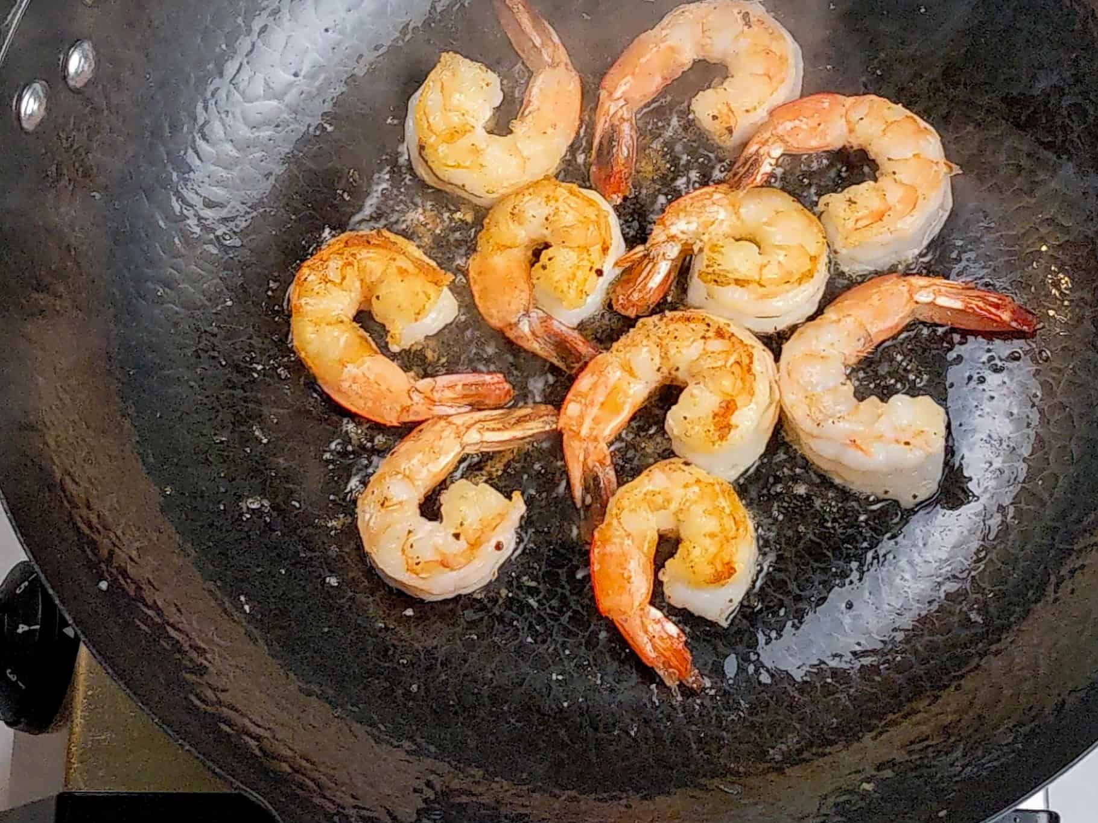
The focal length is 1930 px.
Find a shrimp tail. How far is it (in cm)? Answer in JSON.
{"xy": [972, 309], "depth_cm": 54.2}
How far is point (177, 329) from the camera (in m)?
0.55
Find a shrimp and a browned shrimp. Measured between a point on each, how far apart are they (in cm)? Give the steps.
Shrimp: at (873, 423), depth ≈ 52.3 cm
Browned shrimp: at (402, 318), depth ≈ 54.3 cm
Difference across the image ≈ 13.3 cm
Depth difference = 54.3 − 52.3 = 2.0 cm
Distance = √(difference across the image² + depth difference²) = √(13.3² + 2.0²) = 13.4 cm
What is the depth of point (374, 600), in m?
0.52
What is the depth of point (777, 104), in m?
0.57
